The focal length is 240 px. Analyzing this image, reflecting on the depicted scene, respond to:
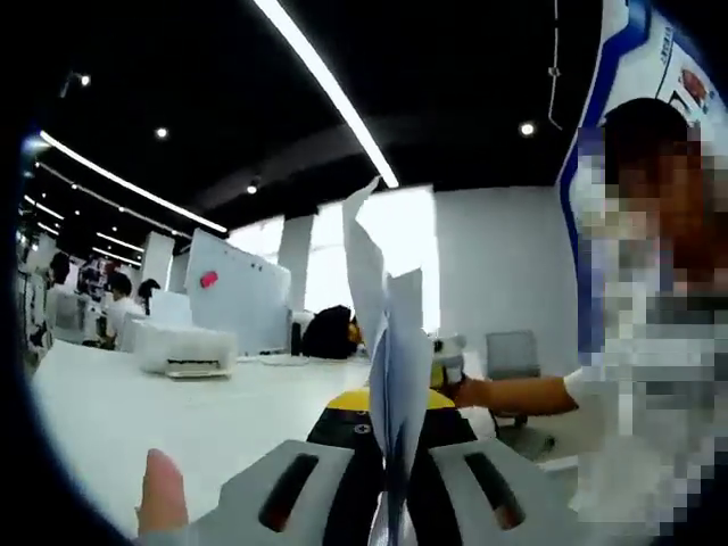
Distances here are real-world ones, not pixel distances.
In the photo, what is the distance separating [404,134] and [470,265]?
63.70 inches

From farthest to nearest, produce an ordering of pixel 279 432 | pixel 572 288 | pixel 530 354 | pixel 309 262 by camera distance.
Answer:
pixel 309 262
pixel 572 288
pixel 530 354
pixel 279 432

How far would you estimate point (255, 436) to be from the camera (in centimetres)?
30.2

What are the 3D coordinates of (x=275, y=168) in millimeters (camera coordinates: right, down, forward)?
(-1416, -1403, 2727)

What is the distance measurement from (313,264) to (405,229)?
1.40 m

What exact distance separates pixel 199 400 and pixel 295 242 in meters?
3.39

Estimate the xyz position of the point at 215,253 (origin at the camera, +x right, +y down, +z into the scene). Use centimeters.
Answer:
(-88.6, -11.5, 104.2)

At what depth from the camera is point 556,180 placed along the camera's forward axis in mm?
2343

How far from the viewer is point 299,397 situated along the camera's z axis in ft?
1.88

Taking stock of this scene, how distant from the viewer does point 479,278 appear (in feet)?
8.05

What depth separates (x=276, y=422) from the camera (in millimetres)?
383

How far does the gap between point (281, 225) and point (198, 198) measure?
1661 mm

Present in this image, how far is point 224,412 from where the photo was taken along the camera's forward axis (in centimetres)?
36.4

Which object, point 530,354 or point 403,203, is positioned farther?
point 403,203

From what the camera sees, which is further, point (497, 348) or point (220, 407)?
point (497, 348)

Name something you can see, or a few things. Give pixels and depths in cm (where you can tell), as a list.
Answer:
- whiteboard (241,291): 121.4 cm
- person (637,375)
- white table (125,421)
- white box-like machine (182,348)

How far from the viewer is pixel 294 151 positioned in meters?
2.47

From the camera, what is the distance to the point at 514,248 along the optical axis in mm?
2383
